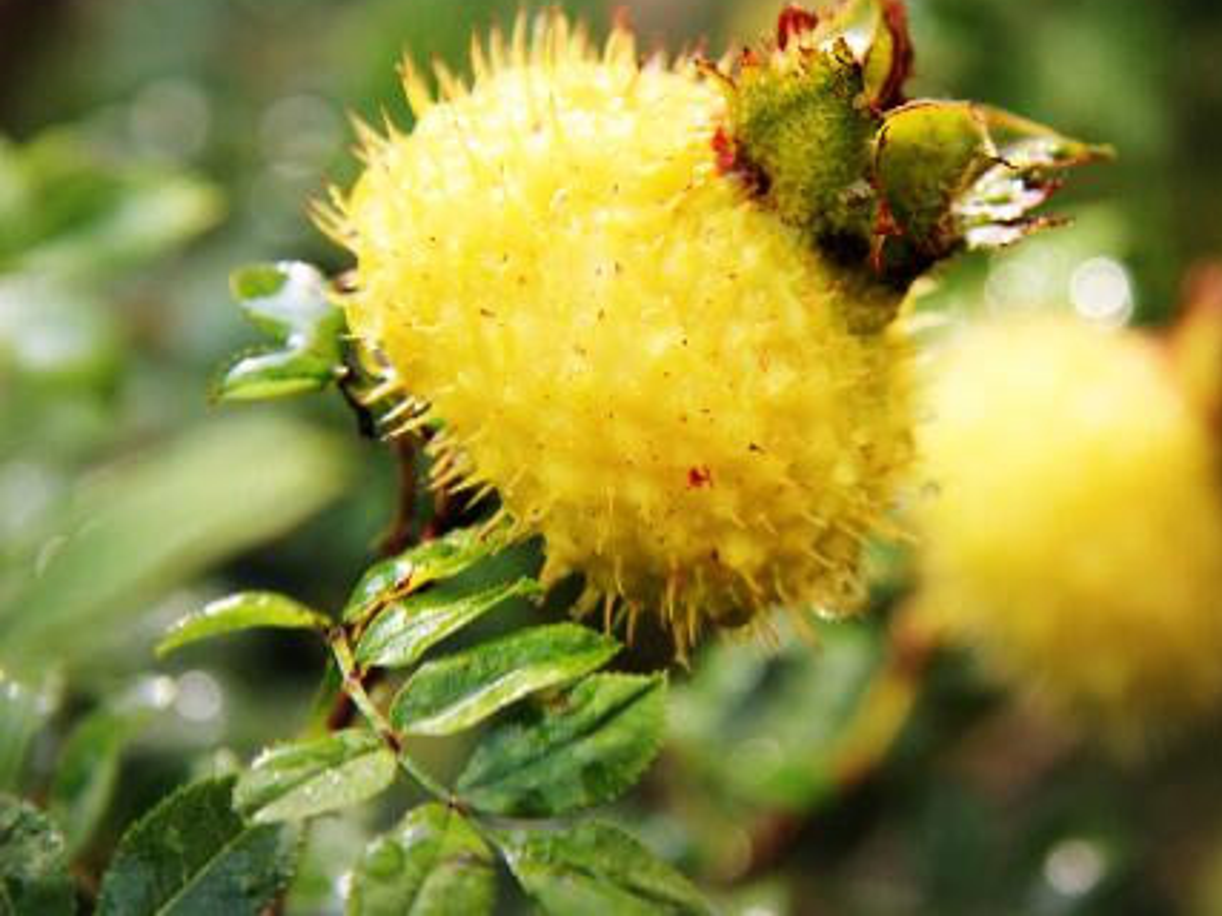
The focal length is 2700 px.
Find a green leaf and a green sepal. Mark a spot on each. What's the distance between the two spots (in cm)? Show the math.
Green leaf: at (496, 676), depth ≈ 13.8 cm
Green sepal: at (963, 181), depth ≈ 14.2 cm
Gap in the image plane ≈ 3.5 cm
Depth gap = 14.2 - 13.8 = 0.4 cm
Straight-line distance = √(gap in the image plane² + depth gap²) = √(3.5² + 0.4²) = 3.5 cm
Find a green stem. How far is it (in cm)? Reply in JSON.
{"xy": [382, 719], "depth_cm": 13.9}
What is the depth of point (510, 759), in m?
0.140
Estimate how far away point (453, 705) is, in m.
0.138
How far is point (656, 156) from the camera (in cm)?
14.6
